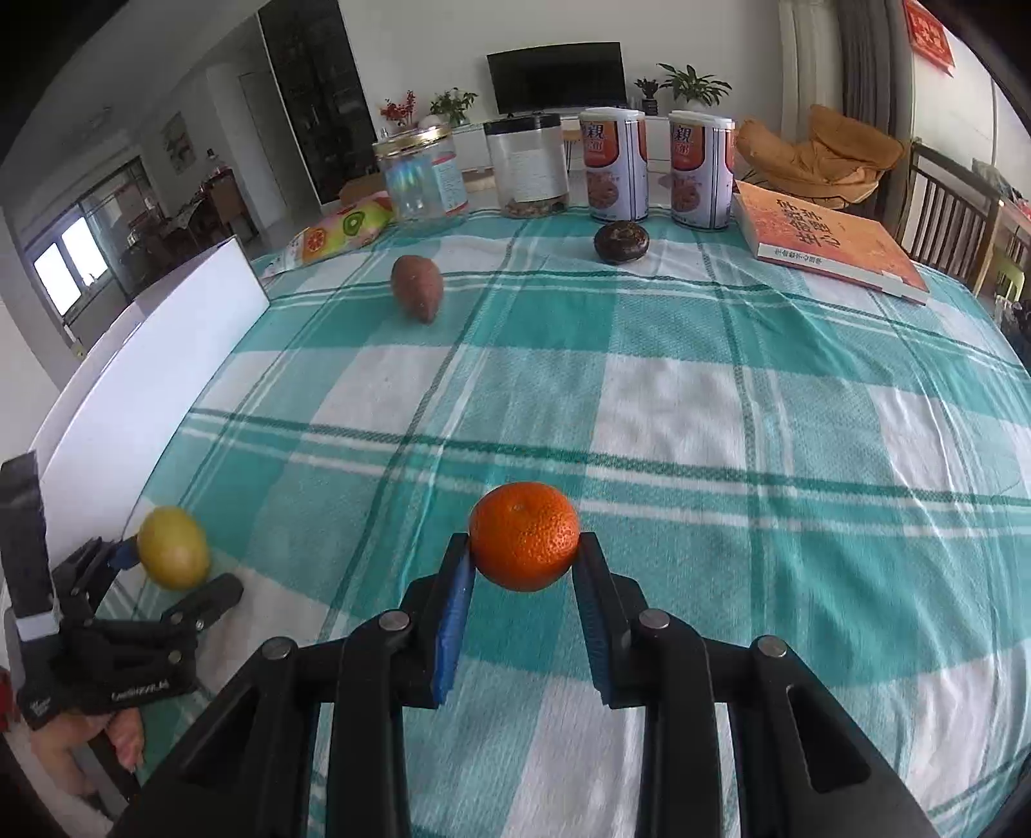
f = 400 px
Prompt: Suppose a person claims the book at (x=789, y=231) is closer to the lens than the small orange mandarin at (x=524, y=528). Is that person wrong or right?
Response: wrong

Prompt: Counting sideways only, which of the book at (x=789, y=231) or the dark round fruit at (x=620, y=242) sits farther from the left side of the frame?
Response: the book

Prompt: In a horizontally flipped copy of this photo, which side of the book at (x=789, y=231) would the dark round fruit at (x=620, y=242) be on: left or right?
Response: right

